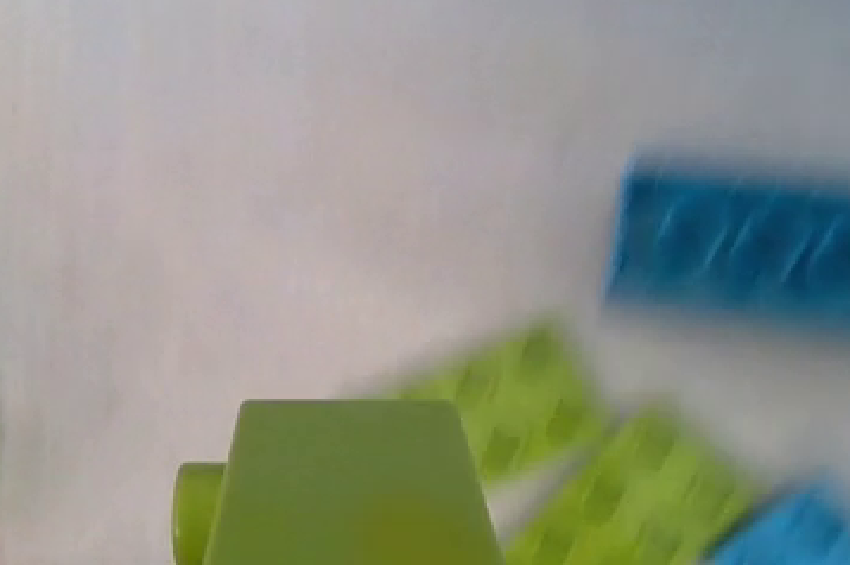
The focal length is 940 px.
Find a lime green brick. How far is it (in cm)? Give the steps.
Location: (523, 395)
Opposite edges: (477, 352), (534, 466)
Span in the image = sqrt((534 - 477)^2 + (466 - 352)^2) = 127 px
Real span ≈ 3.0 cm
Depth = focal length * real span / span in the image = 940 * 3.0 / 127 = 22.2 cm
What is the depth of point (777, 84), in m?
0.223
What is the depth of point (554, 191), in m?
0.234
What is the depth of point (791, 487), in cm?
21.2
